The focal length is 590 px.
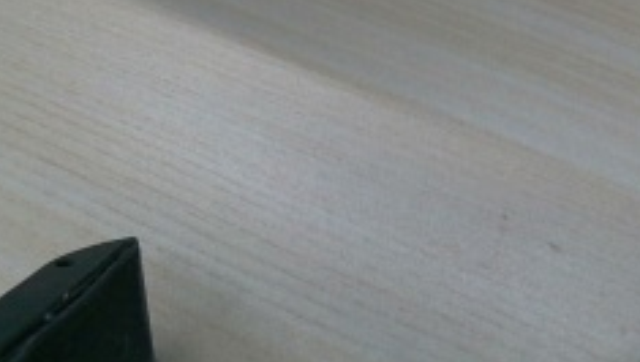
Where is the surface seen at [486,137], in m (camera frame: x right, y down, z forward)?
(0.033, -0.009, 0.116)

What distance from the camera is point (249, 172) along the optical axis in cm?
11.7

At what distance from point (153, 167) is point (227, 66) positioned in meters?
0.028

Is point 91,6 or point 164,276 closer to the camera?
point 164,276

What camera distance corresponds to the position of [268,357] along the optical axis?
0.098 metres

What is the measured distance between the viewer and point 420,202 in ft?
0.361

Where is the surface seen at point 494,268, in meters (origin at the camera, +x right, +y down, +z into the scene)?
(0.031, 0.015, 0.102)

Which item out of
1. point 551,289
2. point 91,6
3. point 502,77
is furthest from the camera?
point 91,6

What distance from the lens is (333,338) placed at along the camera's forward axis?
0.323 feet

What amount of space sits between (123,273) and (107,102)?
0.201ft

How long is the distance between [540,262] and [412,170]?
0.097 ft

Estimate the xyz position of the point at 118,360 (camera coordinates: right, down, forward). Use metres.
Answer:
(-0.025, 0.023, 0.077)

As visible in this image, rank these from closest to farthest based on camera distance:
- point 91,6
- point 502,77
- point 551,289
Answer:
point 551,289 < point 502,77 < point 91,6

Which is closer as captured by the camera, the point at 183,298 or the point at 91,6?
the point at 183,298

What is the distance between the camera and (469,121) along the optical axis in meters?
0.118

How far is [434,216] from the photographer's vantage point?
0.355ft

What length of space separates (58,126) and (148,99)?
0.018 m

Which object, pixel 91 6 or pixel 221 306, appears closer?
pixel 221 306

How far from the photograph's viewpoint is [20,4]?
147 mm

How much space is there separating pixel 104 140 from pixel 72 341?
0.211 feet

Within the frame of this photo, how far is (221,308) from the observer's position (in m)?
0.103

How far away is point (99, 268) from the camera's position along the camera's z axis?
0.075 m

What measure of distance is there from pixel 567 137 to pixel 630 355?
0.145 ft
